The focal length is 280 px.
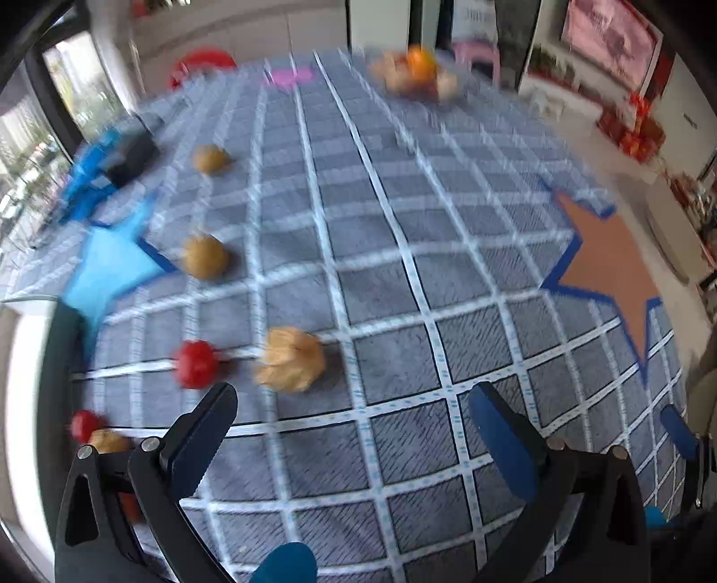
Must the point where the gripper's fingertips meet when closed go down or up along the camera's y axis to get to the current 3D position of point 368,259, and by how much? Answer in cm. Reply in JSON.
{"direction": "up", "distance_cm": 6.0}

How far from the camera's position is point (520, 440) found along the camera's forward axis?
0.06m

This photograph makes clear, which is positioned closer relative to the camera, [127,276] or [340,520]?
[340,520]

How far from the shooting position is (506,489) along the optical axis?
98 mm

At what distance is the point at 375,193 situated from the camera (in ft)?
0.57

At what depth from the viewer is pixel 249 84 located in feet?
0.94

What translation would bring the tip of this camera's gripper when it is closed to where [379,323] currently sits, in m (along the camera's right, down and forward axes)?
(0.014, -0.026, 0.005)

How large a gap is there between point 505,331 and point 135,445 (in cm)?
21.9

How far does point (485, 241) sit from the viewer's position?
156 millimetres

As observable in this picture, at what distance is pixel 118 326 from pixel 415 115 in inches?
12.30

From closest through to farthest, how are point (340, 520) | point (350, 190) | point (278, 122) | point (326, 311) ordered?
point (340, 520), point (326, 311), point (350, 190), point (278, 122)

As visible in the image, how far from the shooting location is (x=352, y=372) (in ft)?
0.41

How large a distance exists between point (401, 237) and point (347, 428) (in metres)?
0.11

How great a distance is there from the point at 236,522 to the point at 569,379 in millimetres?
194

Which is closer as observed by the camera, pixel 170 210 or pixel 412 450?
pixel 412 450

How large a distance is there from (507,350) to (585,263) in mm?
110

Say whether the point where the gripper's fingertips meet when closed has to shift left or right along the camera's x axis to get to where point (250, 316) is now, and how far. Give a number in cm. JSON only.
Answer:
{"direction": "left", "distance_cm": 5.3}

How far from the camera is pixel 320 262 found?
15.0cm

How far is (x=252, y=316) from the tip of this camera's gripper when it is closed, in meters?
0.06

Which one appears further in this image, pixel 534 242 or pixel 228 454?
pixel 534 242

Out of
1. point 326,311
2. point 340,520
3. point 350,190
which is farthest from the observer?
point 350,190

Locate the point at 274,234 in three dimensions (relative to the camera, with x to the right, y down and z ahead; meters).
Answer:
(-0.047, -0.043, 0.159)

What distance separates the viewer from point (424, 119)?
0.719ft

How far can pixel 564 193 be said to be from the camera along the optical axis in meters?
0.18

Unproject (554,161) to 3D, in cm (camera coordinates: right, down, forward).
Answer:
(20.6, -14.8, 19.5)

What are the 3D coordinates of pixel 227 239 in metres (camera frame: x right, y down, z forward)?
(-0.079, -0.042, 0.160)

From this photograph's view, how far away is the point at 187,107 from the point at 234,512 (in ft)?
1.55
